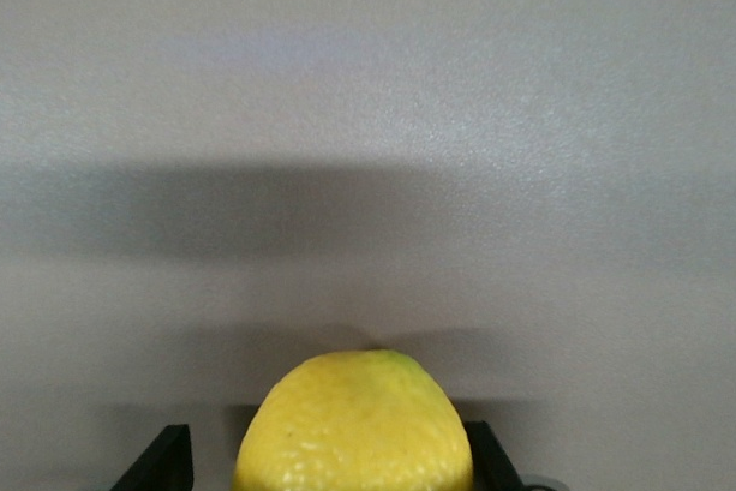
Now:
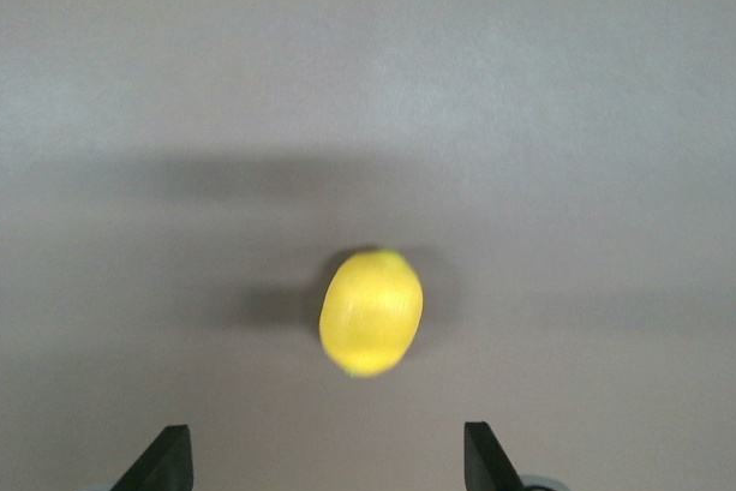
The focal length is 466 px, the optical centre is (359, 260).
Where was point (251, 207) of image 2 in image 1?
[94, 215]
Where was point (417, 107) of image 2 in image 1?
[449, 0]
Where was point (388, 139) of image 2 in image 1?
[386, 71]
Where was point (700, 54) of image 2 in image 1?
out of view
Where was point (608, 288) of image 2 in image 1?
out of view
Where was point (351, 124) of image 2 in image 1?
[305, 36]
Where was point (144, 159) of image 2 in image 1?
out of view
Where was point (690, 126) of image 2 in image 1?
out of view
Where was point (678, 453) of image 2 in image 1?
out of view
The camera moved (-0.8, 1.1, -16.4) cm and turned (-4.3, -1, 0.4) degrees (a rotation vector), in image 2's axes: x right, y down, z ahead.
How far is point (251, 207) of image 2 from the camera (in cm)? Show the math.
Match in image 1: (94, 215)
Lens distortion: small
With the camera's turn undone = (94, 215) rotated by (4.3, 1, -0.4) degrees = (102, 182)
Shift in x = 102 − 251 = -149 px
Pixels from centre = 102 − 359 = -257 px
Depth = (focal length × move right − pixels from centre × move ahead) / shift = (466 × (-0.8) − (-257) × (-16.4)) / (-149) = (-372.8 − 4214.8) / (-149) = -4587.6 / (-149) = 30.8 cm
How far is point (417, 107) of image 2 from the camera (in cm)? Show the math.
Match in image 1: (449, 0)
Lens distortion: small
With the camera's turn undone = (449, 0) rotated by (4.3, 1, -0.4) degrees = (460, -50)
Shift in y = -50 − 107 = -157 px
Pixels from centre = -50 − 260 = -310 px
Depth = (focal length × move down − pixels from centre × move ahead) / shift = (466 × 1.1 − (-310) × (-16.4)) / (-157) = (512.6 − 5084) / (-157) = -4571.4 / (-157) = 29.1 cm
